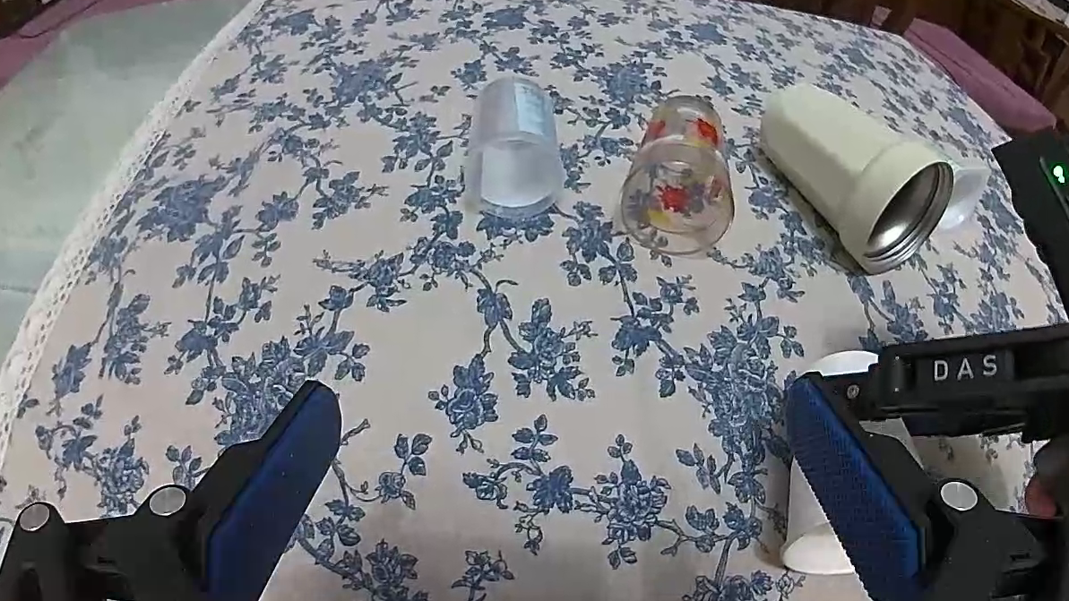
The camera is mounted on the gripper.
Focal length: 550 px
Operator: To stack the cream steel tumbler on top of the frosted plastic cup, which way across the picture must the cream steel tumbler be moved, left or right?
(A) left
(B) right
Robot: (A)
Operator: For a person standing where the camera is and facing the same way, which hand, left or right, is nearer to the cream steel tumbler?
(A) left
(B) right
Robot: (B)
